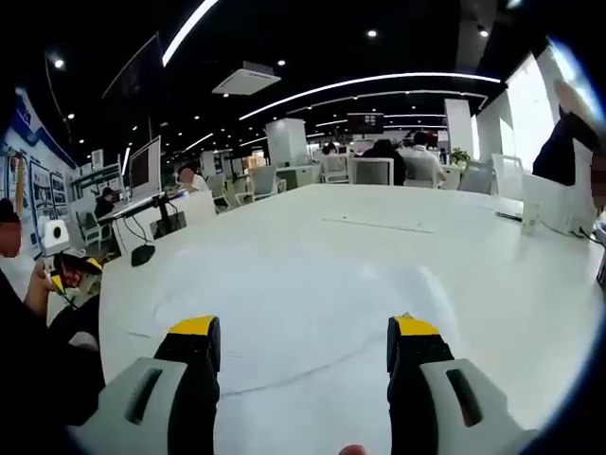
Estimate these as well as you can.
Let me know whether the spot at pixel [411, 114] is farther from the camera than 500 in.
no

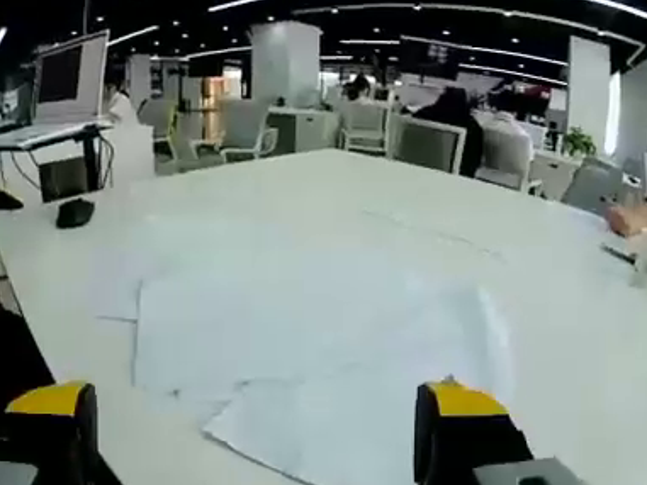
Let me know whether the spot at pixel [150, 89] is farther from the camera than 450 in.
no

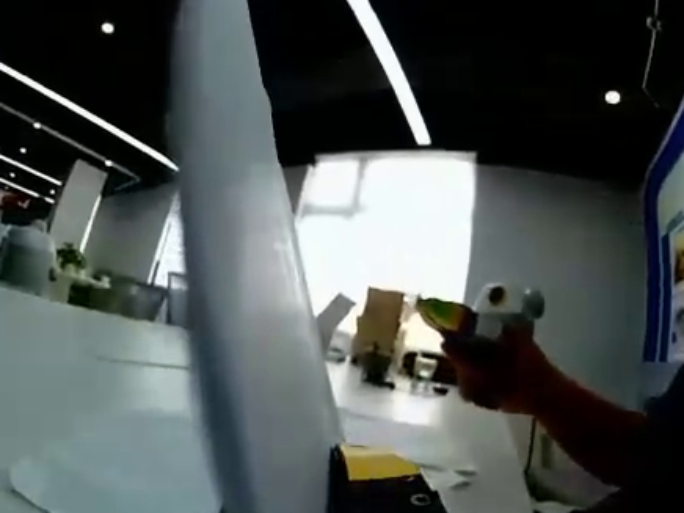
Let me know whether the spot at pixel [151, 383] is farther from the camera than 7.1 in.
yes

